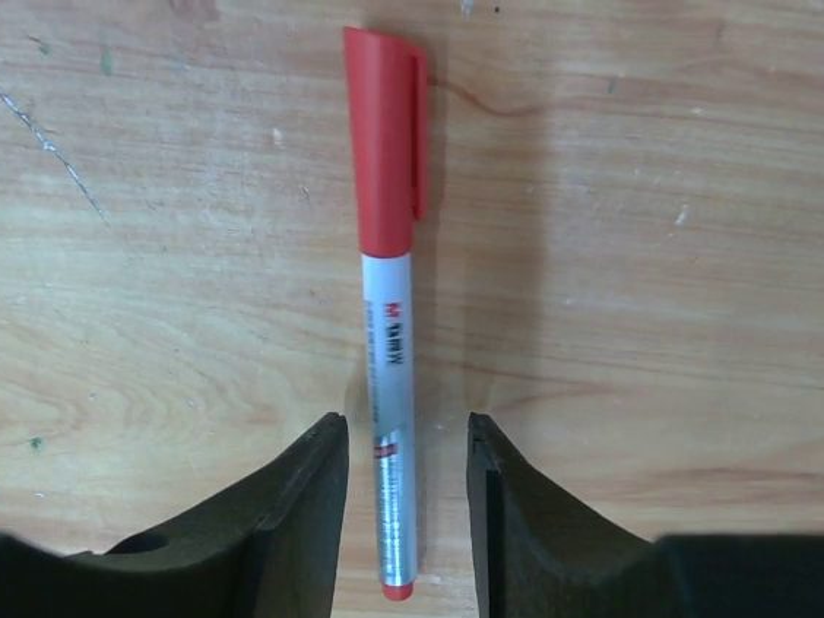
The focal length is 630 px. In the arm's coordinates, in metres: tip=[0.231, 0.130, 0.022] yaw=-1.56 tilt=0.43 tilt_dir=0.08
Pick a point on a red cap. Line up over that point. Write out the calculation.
Red cap: pixel (384, 62)
Going straight down, the gripper lands at: (407, 428)
Error right in the picture ≈ -0.002 m
Error up in the picture ≈ 0.079 m
Picture right, in the arm's axes = (cos(yaw), sin(yaw)) = (cos(-1.56), sin(-1.56)) = (0.011, -1.000)
Picture up, in the arm's axes = (-sin(yaw), cos(yaw)) = (1.000, 0.011)
Move = error right · picture right + error up · picture up = -0.002 · (0.011, -1.000) + 0.079 · (1.000, 0.011) = (0.079, 0.003) m
Target = tip + move = (0.231, 0.130) + (0.079, 0.003) = (0.310, 0.133) m
Length of the move = √(0.079² + 0.003²) = 0.079 m
Lined up already (within 0.02 m)? 0.079 ≥ 0.02, so no
